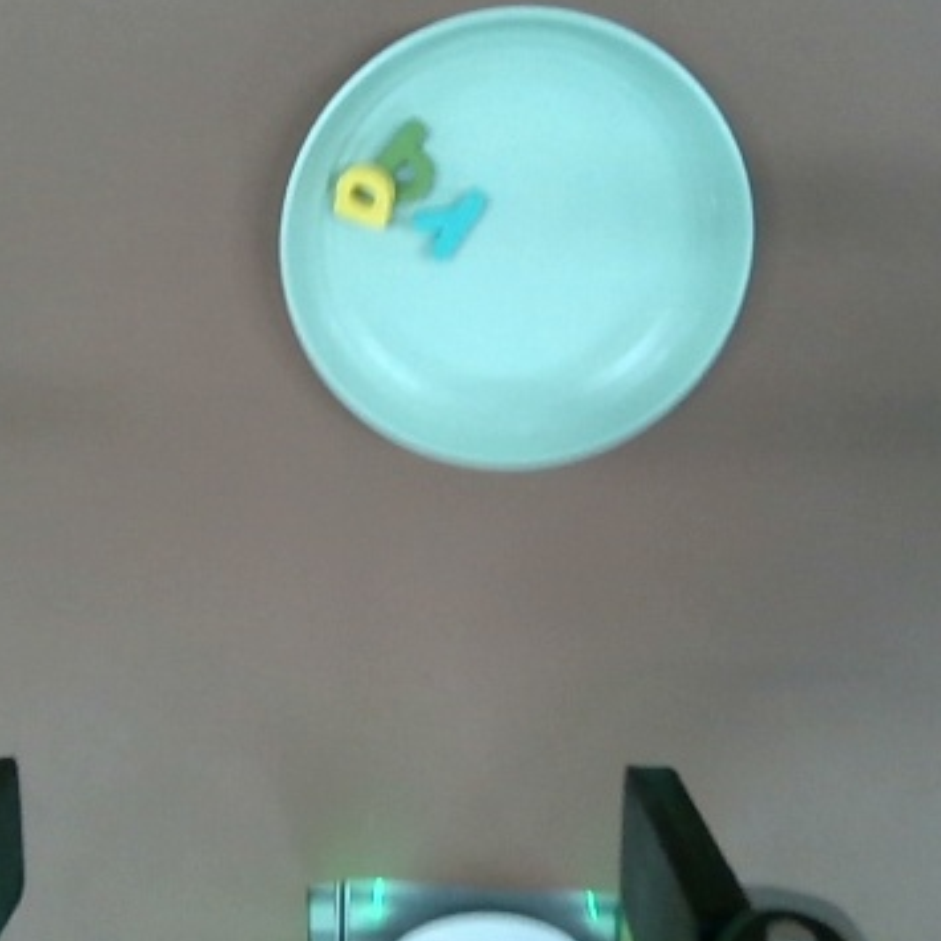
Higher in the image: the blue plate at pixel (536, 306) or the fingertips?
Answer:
The blue plate at pixel (536, 306).
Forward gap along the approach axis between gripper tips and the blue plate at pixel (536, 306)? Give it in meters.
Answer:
0.310 meters.
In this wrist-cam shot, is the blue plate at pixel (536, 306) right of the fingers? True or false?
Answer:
True.
